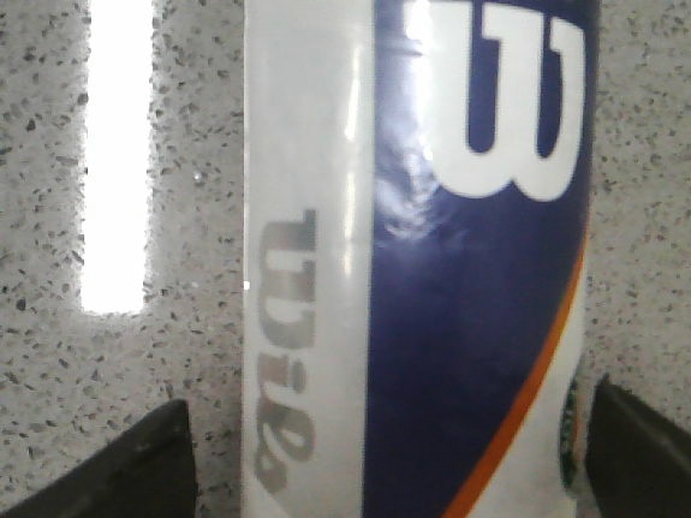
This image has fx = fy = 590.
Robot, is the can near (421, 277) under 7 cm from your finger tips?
Yes

